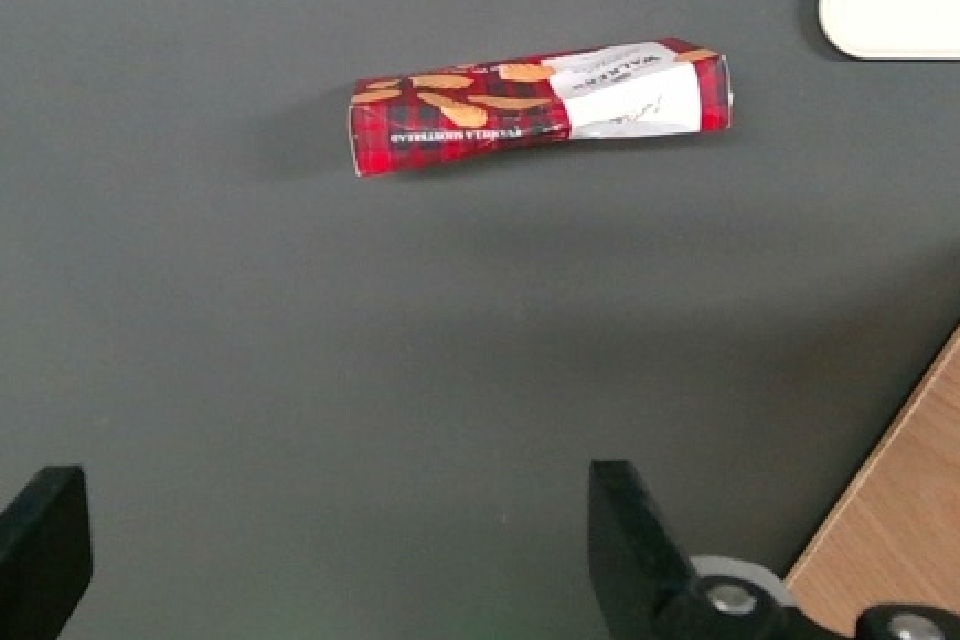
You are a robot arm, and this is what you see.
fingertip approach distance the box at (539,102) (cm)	33.4
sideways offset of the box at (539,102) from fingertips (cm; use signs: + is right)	9.6
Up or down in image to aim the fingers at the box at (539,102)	up
